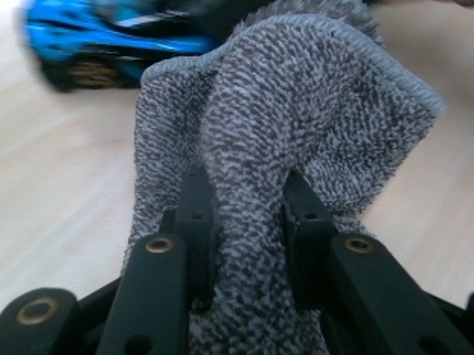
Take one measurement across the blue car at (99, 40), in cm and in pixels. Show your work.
True span ≈ 8.1 cm
Edge pixels: (28, 40), (214, 40)
Apparent span = 214 − 28 = 186 px
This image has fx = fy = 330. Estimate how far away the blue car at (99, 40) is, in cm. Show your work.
Distance = focal length × true span / apparent span = 330 × 8.1 / 186 = 14.4 cm
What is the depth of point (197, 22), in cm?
13.7
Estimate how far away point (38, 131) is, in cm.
14.6
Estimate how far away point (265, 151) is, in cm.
7.6
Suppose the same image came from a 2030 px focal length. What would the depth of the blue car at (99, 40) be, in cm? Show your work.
Distance = focal length × true span / apparent span = 2030 × 8.1 / 186 = 88.4 cm
